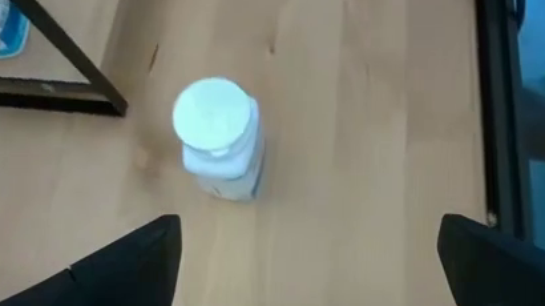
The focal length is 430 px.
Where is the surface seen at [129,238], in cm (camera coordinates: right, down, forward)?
(-3.0, 1.8, 8.9)

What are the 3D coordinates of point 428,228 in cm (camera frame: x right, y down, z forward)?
(9.8, 4.7, 27.0)

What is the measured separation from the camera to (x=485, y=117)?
296 millimetres

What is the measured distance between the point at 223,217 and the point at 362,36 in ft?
0.544

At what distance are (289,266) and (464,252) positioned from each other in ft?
0.601

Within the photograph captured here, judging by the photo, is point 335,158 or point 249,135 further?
point 335,158

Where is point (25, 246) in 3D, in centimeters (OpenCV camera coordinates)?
(-16.4, 6.2, 28.1)

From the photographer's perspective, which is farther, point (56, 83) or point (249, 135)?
point (56, 83)

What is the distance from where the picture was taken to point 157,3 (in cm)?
34.1

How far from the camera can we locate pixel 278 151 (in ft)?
0.962

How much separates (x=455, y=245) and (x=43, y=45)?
0.279 meters

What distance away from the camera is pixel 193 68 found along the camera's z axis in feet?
1.047

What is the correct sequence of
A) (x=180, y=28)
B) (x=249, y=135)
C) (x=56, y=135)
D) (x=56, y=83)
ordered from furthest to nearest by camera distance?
(x=180, y=28) > (x=56, y=135) > (x=56, y=83) > (x=249, y=135)

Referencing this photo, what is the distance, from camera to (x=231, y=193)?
0.262m

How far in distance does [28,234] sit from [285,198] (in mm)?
173

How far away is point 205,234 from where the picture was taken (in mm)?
277

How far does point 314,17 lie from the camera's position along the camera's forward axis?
32.8 cm

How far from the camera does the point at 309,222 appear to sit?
0.904 ft

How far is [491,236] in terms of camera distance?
89 millimetres

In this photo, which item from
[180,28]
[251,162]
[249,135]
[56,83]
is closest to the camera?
[249,135]

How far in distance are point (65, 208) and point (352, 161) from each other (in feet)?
0.644

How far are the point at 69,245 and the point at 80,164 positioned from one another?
0.056m

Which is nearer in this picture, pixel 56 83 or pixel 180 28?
pixel 56 83
